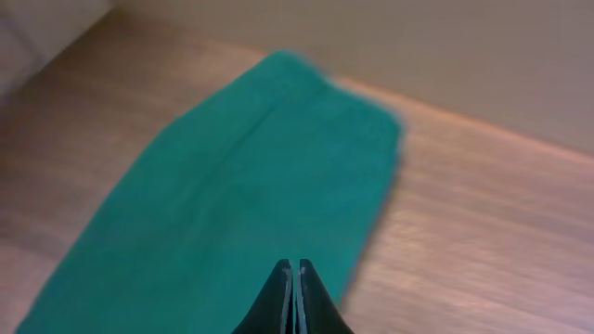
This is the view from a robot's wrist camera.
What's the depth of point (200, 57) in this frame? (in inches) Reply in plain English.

Point (200, 57) has a depth from the camera of 13.6in.

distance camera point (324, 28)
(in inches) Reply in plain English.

From the viewpoint of this photo, point (324, 28) is 11.5in away.

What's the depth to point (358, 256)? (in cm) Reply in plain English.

The range from the camera to point (358, 256) is 24.1cm.

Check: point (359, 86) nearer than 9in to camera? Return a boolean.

False

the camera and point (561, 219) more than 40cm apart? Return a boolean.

False

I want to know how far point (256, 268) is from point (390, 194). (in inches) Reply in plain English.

Taking depth into account, point (256, 268) and point (390, 194) are 5.2in apart.

